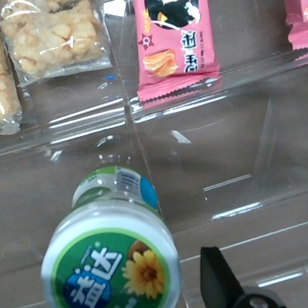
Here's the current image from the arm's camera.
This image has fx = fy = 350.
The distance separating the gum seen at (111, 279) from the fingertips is 0.025 meters.
